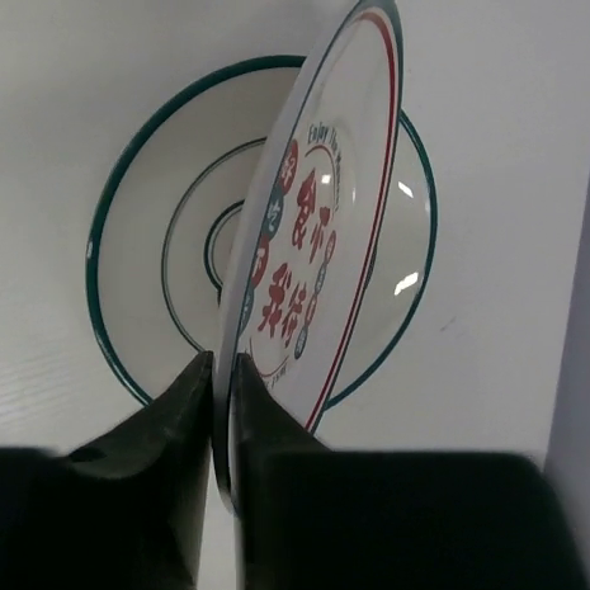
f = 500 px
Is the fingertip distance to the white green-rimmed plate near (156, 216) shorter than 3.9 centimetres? no
